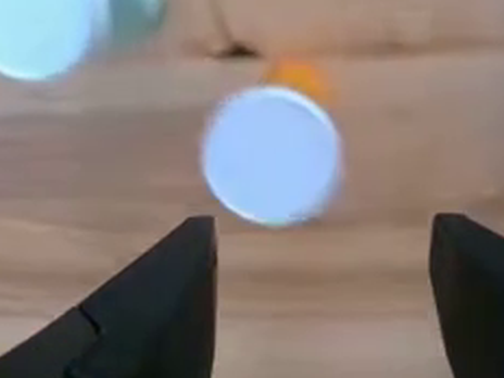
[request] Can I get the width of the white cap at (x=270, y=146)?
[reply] Around 0.025 m, I'd say.
